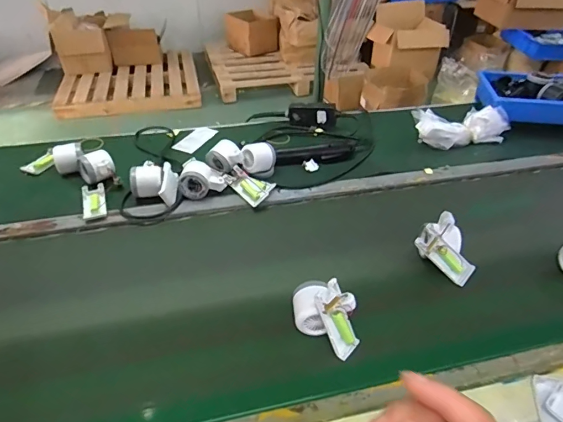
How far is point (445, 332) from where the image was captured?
0.639 meters

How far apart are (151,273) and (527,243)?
63.9 centimetres

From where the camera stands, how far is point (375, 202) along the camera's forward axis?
839 mm

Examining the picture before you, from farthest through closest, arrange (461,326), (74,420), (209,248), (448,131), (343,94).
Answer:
1. (343,94)
2. (448,131)
3. (209,248)
4. (461,326)
5. (74,420)

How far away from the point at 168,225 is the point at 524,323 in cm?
59.5

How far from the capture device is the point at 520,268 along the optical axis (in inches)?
26.39

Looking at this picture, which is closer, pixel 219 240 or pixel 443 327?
pixel 443 327

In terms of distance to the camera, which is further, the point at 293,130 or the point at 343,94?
the point at 343,94

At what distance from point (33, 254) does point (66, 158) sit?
0.241 meters

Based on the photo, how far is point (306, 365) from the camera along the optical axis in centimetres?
59.6

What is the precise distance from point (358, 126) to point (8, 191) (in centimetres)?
78.8

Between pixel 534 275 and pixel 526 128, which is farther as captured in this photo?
pixel 526 128

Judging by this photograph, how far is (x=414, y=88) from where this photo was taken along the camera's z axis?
8.669 feet

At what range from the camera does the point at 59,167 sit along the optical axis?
881 mm

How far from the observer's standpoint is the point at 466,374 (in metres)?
0.535

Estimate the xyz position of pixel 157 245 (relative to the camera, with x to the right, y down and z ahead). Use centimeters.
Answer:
(-22.0, 6.1, 75.5)

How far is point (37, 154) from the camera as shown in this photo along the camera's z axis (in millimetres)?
942

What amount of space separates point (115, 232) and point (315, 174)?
1.353 feet

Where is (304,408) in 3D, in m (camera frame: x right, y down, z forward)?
(0.027, 0.233, 0.504)

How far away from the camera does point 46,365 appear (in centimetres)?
57.2

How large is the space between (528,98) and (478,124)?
0.533 ft

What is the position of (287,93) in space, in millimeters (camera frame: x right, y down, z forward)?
(37, -795, 2889)

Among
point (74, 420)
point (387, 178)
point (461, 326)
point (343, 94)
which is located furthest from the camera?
point (343, 94)
